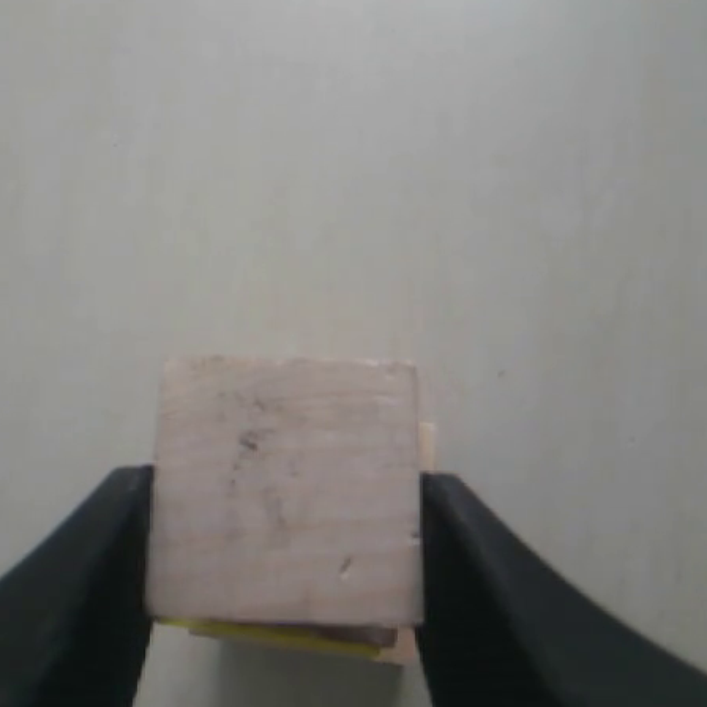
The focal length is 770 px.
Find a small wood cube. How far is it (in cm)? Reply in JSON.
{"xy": [284, 510], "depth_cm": 10.1}
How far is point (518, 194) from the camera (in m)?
0.393
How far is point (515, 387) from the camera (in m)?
0.362
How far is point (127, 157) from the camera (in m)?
0.419
